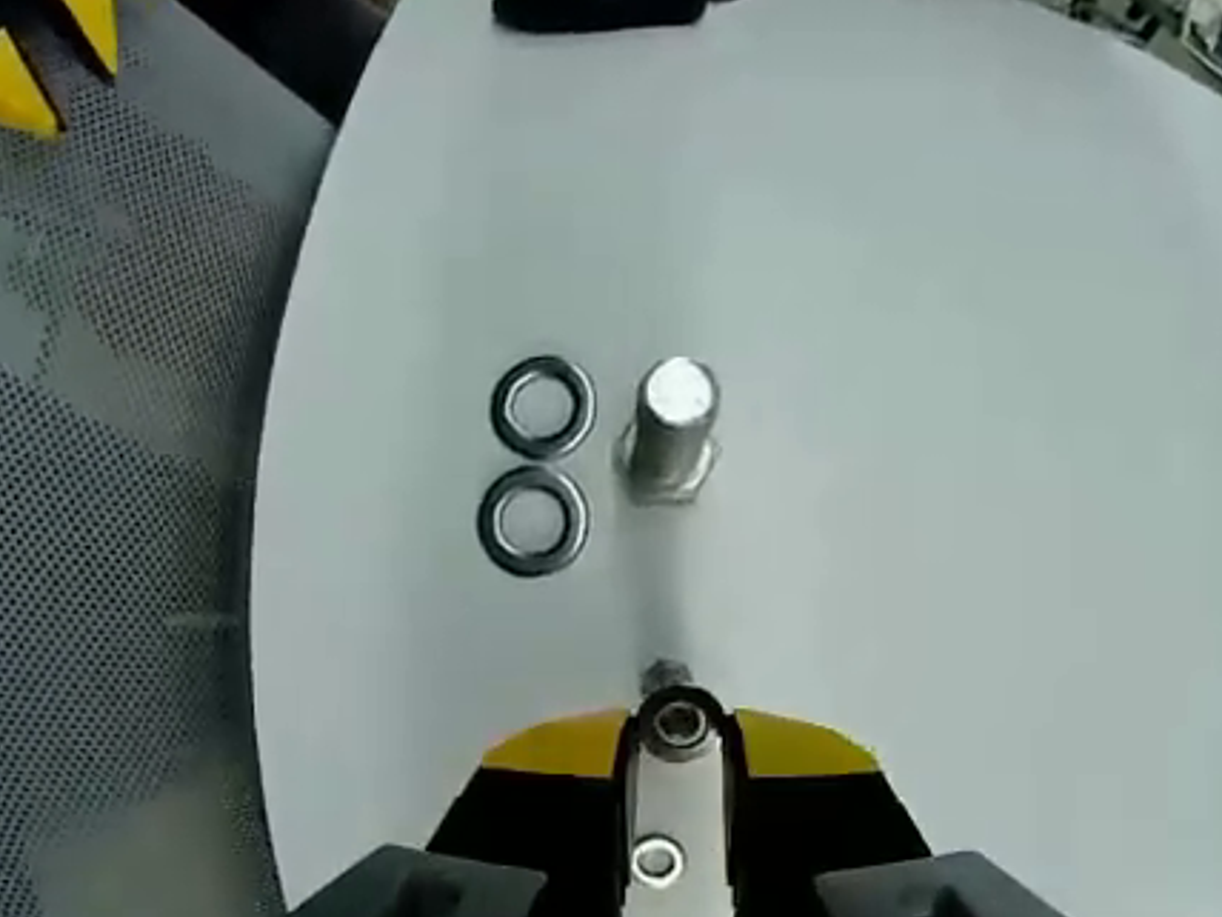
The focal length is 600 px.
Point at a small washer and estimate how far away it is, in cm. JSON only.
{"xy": [546, 367], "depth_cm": 20.5}
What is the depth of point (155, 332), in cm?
17.4
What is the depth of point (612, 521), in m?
0.19
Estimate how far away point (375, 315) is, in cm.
21.1
